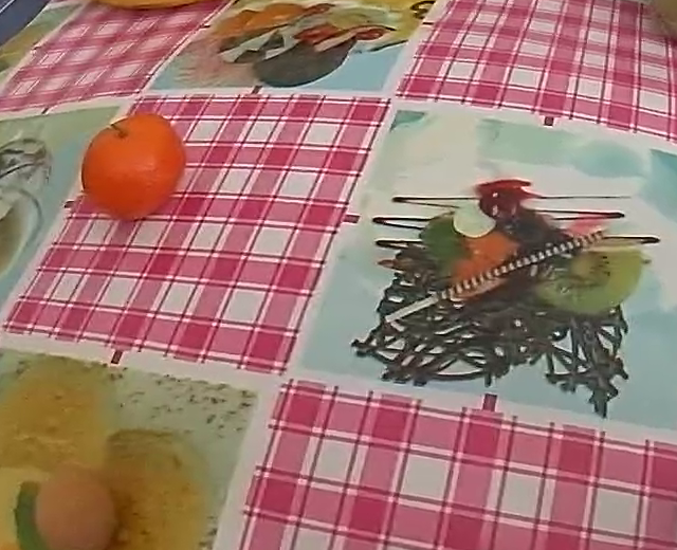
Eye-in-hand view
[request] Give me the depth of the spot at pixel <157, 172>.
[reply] That's 9.0 in.
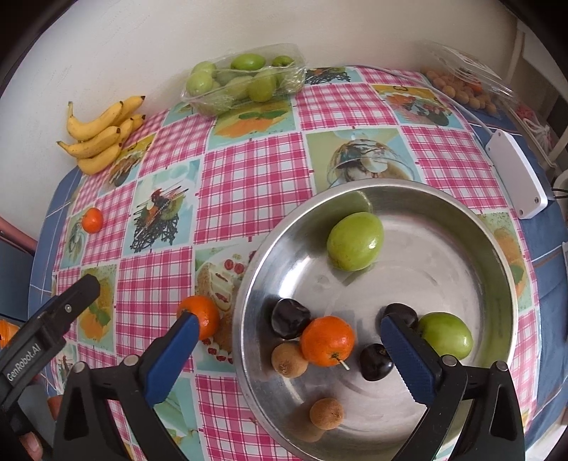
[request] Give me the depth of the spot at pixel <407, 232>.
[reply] That's 6.7 in.
